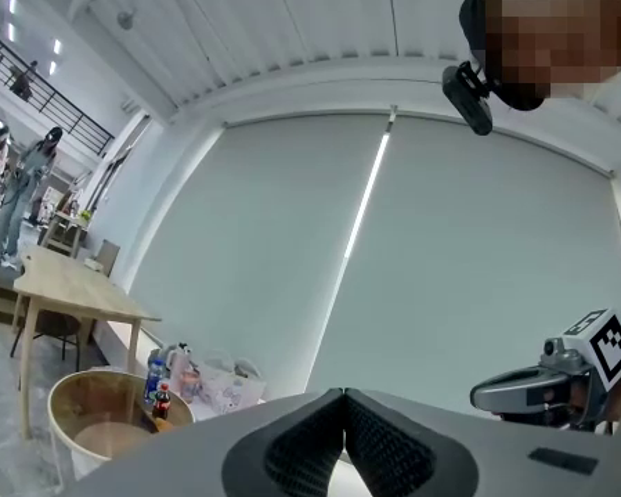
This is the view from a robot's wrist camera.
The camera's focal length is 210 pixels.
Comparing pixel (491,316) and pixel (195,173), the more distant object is pixel (195,173).
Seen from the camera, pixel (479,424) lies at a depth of 4.6 cm.
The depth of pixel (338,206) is 120.2 cm.
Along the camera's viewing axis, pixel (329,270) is 107.0 cm out.
